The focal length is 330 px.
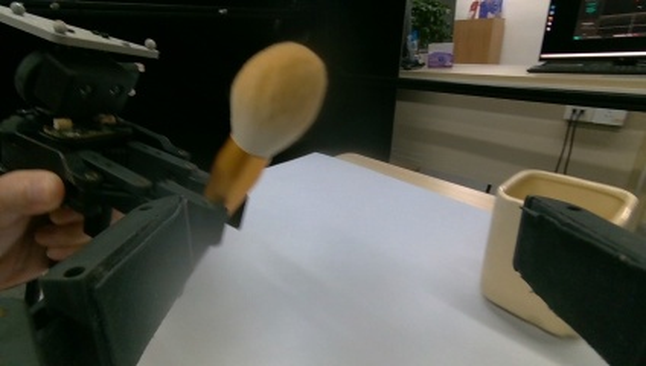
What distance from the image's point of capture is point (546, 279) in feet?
0.259

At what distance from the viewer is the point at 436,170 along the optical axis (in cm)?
176.9

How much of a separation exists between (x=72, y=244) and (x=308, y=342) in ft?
0.601

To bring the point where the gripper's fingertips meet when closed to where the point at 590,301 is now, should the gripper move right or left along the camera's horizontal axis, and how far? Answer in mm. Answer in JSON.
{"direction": "right", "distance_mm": 46}

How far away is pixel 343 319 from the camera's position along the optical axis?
11.50 inches

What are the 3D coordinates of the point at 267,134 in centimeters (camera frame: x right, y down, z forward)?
(-2.5, -2.2, 15.2)

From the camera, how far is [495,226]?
0.900 ft

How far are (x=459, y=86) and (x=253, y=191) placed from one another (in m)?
0.924

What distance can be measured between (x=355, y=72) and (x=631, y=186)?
45.12 inches

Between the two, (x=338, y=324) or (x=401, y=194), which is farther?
(x=401, y=194)

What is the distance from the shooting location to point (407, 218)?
0.450m

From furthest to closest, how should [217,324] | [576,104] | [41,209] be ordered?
1. [576,104]
2. [217,324]
3. [41,209]

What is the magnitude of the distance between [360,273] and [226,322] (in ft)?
0.460

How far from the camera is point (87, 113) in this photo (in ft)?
0.635

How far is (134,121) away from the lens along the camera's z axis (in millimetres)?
1166

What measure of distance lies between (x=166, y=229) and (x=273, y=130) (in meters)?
0.085

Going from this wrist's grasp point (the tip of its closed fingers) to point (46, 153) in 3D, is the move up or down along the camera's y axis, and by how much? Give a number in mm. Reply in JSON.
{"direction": "up", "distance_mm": 21}

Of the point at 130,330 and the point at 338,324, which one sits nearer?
the point at 130,330

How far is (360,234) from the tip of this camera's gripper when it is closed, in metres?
0.316

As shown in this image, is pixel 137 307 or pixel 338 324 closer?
pixel 137 307

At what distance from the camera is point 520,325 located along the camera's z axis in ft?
0.912

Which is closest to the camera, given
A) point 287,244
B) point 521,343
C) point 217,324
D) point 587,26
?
point 521,343

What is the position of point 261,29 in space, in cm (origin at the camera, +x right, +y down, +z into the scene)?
(-27.0, -67.2, 145.5)

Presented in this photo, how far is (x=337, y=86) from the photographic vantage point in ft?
5.201

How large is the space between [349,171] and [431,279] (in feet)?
1.034

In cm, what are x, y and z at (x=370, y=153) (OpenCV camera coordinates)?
(23.0, -13.7, 157.5)

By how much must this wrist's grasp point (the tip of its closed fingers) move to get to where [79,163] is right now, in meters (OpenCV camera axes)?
(-0.131, -0.016, 0.053)
